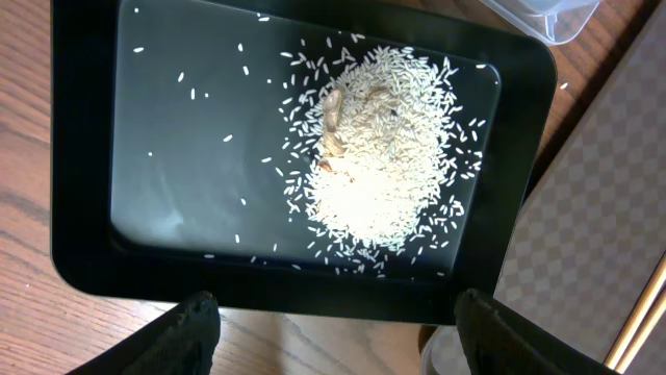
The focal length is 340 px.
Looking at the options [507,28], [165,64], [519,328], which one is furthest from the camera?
[507,28]

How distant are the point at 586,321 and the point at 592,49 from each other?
22.3cm

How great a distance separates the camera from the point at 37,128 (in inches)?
8.07

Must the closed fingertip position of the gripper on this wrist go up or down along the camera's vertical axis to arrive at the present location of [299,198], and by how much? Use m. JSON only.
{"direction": "up", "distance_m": 0.027}

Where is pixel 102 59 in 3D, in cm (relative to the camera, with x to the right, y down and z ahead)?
(-13.5, -7.4, 19.3)

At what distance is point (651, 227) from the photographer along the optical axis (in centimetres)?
27.7

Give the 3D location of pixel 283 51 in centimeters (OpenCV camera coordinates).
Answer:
(-3.3, -8.5, 21.1)

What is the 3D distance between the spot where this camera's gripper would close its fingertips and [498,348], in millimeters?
43

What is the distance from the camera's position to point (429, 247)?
25.5 centimetres

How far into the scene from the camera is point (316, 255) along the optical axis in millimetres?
245

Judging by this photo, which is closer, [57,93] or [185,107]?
[57,93]

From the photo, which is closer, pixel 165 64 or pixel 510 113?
pixel 165 64

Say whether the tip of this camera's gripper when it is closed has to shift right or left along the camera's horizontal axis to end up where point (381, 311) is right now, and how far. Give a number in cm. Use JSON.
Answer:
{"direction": "right", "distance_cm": 3.2}

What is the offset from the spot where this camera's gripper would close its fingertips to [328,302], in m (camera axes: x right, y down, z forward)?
(-0.004, 0.042, 0.130)

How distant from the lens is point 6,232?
21.7 cm

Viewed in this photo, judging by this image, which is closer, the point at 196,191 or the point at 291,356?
the point at 196,191

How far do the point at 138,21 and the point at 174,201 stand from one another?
0.363ft

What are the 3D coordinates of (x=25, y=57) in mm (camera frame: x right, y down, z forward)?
(-181, -76, 196)

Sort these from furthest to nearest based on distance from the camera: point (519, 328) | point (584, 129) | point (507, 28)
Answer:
point (584, 129), point (507, 28), point (519, 328)

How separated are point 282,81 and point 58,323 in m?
0.230

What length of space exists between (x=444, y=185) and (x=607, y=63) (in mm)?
148

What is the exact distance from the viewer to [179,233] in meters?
0.230

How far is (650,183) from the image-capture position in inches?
10.52

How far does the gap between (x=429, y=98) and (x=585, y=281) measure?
20.9 centimetres

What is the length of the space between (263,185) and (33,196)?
14.5cm

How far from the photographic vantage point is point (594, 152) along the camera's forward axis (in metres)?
0.254

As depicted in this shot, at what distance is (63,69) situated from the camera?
0.170 m
